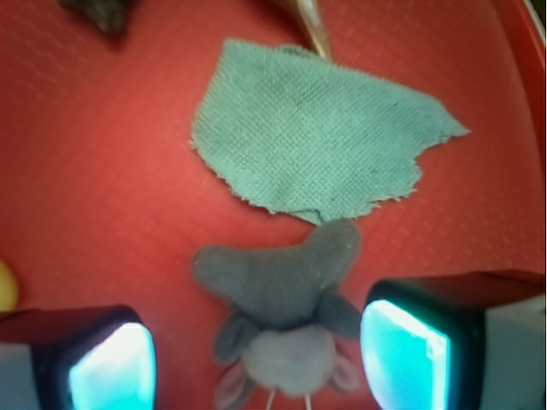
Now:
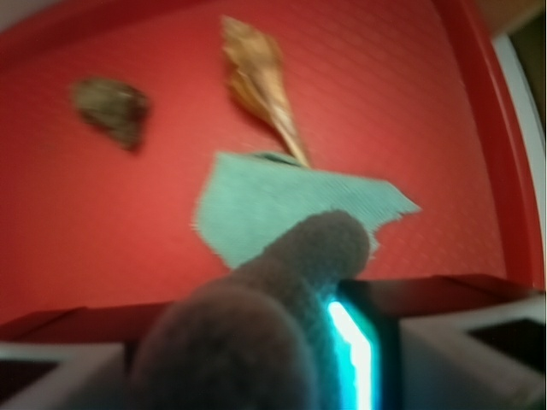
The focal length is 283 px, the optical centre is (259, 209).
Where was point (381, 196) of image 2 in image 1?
[425, 112]
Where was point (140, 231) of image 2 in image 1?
[119, 144]
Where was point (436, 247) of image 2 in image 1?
[480, 181]
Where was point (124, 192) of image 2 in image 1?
[99, 93]
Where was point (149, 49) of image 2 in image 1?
out of view
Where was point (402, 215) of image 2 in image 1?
[446, 139]
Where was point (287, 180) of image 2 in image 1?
[316, 80]
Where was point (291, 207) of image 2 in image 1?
[319, 116]
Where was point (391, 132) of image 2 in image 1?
[433, 41]
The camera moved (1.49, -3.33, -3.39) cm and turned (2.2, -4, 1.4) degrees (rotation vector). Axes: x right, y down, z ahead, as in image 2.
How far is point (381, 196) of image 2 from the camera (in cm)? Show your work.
Match in image 1: (425, 112)
Lens distortion: too large to triangulate
Estimated depth: about 15.2 cm
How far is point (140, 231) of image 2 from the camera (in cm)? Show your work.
Match in image 1: (119, 144)
Lens distortion: small
Without the rotation = (119, 144) rotated by (-2.2, 4, -1.4) degrees = (142, 160)
Disparity in y = 160 - 231 = -71 px
Pixels from centre = 160 - 209 = -49 px
Depth = (focal length * move down - pixels from centre * move ahead) / disparity = (283 * (-3.33) - (-49) * (-3.39)) / (-71) = (-942.39 - 166.11) / (-71) = -1108.5 / (-71) = 15.6 cm
